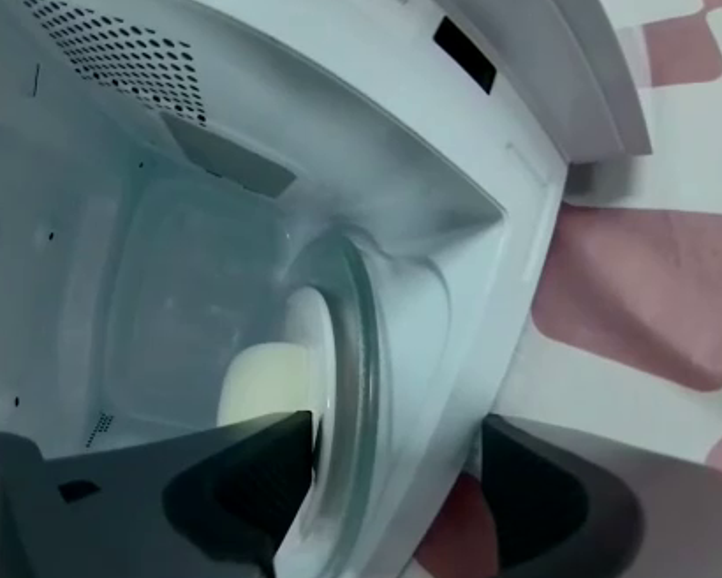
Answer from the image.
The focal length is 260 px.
[request] which is deeper pixel [203, 268] or pixel [485, 303]
1: pixel [203, 268]
2: pixel [485, 303]
[reply] 1: pixel [203, 268]
[request] I'd like the distance from the camera to pixel [176, 194].
1: 0.229 metres
2: 0.321 metres
[reply] 1: 0.229 metres
[request] I want to know how far pixel [492, 386] is from the camera.
1: 0.057 metres
2: 0.038 metres
3: 0.127 metres
4: 0.085 metres
[reply] 4: 0.085 metres
[request] farther from camera: pixel [236, 237] than pixel [476, 205]?
1: No
2: Yes
[reply] 2: Yes
[request] How far are pixel [472, 171] and pixel [176, 194] from each other?
1: 2.659 metres
2: 0.583 metres
3: 0.273 metres
4: 1.245 metres
[reply] 3: 0.273 metres
[request] From where this photo was taken, how far away is pixel [472, 171]?
1: 0.045 metres
2: 0.064 metres
3: 0.089 metres
[reply] 2: 0.064 metres
[request] What's the distance between pixel [203, 268] and pixel [476, 205]?
1: 0.542 metres
2: 0.277 metres
3: 0.142 metres
[reply] 2: 0.277 metres
